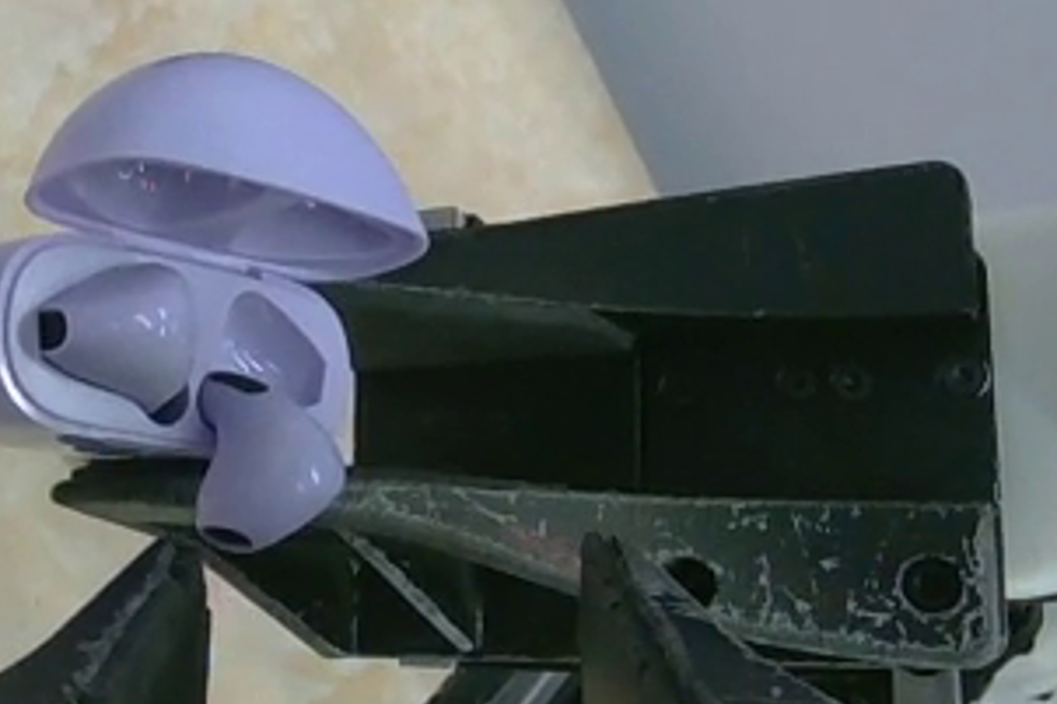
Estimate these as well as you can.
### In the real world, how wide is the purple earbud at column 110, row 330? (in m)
Something like 0.014 metres.

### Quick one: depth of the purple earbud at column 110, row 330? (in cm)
Around 13.0 centimetres.

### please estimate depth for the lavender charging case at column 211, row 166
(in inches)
5.0 inches.

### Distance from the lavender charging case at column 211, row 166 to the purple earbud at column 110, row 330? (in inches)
~0.7 inches

